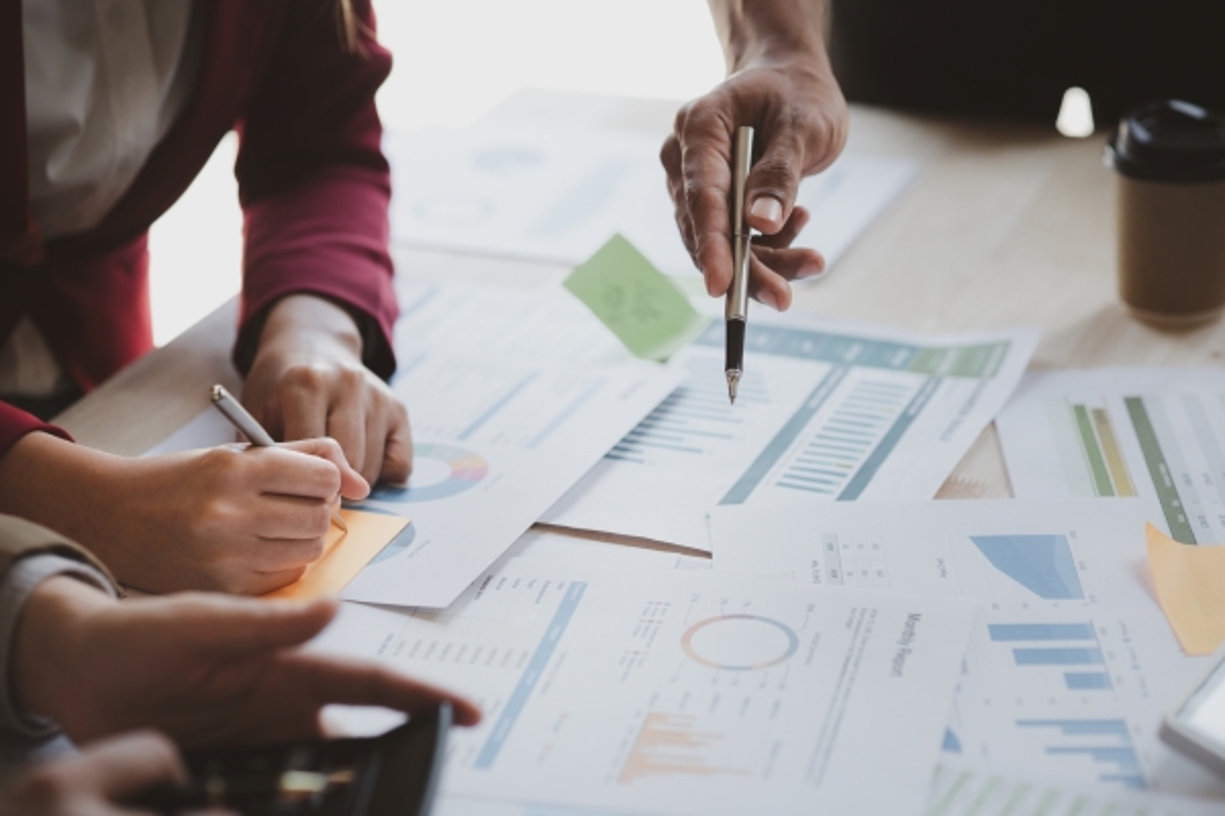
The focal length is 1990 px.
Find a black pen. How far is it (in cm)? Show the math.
Location: (738, 260)
Edge pixels: (733, 402), (742, 127)
Size in the image = sqrt((742 - 733)^2 + (402 - 127)^2) = 275 px
Real size: about 13.5 cm
Distance from the camera = focal length * real size / size in the image = 1990 * 13.5 / 275 = 97.7 cm
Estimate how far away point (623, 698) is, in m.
0.818
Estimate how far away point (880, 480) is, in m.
0.968
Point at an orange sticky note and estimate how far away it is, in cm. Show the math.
Location: (344, 555)
Edge pixels: (276, 598), (397, 517)
Size in the image = sqrt((397 - 276)^2 + (598 - 517)^2) = 146 px
Real size: about 6.7 cm
Distance from the camera = focal length * real size / size in the image = 1990 * 6.7 / 146 = 91.3 cm
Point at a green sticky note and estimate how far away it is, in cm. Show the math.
Location: (635, 300)
Edge pixels: (586, 262), (687, 343)
Size in the image = sqrt((687 - 586)^2 + (343 - 262)^2) = 129 px
Real size: about 7.3 cm
Distance from the camera = focal length * real size / size in the image = 1990 * 7.3 / 129 = 112.6 cm
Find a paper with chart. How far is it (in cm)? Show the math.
Location: (486, 427)
Edge pixels: (344, 594), (601, 329)
Size in the image = sqrt((601 - 344)^2 + (594 - 329)^2) = 369 px
Real size: about 19.2 cm
Distance from the camera = focal length * real size / size in the image = 1990 * 19.2 / 369 = 103.5 cm
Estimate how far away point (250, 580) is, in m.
0.878
